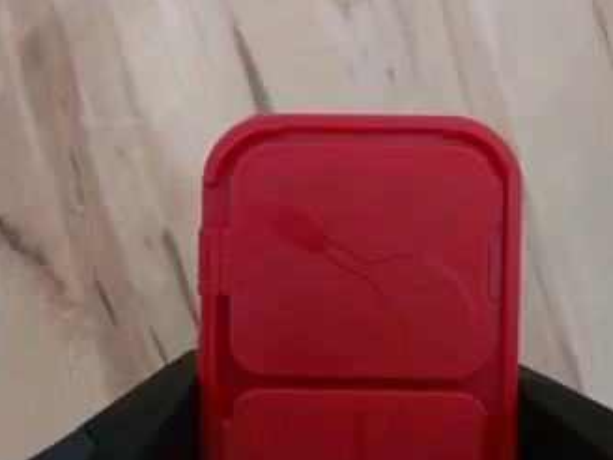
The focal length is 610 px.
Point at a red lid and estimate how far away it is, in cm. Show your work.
Pixel: (357, 358)
Opposite edges: (202, 333), (516, 333)
Span in the image = 516 - 202 = 314 px
Real span: about 4.5 cm
Distance from the camera = focal length * real span / span in the image = 610 * 4.5 / 314 = 8.7 cm
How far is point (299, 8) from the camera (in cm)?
17.8
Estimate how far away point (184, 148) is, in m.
0.178
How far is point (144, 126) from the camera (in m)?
0.179
